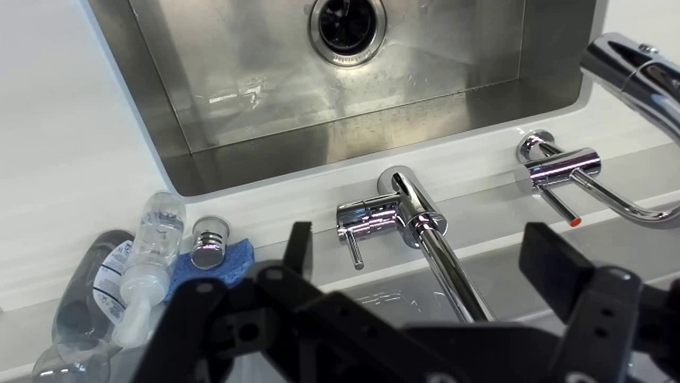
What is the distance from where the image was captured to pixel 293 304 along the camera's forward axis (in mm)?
100

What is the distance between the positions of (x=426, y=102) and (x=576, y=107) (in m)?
0.219

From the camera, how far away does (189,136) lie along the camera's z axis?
2.004ft

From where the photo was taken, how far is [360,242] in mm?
509

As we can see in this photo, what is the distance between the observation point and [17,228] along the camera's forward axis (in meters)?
0.452

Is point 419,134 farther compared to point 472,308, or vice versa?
point 419,134

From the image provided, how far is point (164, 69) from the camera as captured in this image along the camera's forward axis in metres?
0.558

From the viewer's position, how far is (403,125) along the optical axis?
1.939 feet

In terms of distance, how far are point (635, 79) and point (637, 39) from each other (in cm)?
36.7

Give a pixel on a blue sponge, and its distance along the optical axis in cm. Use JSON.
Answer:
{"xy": [236, 260], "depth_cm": 48.6}

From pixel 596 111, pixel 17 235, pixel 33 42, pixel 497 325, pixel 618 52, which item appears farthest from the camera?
pixel 596 111

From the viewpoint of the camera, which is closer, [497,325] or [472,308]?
[497,325]

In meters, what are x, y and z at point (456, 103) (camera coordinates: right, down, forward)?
(0.186, -0.146, 0.637)

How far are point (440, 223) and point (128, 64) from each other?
391 millimetres

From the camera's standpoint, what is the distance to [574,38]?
53.4 cm

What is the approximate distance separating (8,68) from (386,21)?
46.5 cm

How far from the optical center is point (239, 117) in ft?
2.015

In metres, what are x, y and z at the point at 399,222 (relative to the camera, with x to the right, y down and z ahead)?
(0.066, 0.033, 0.452)
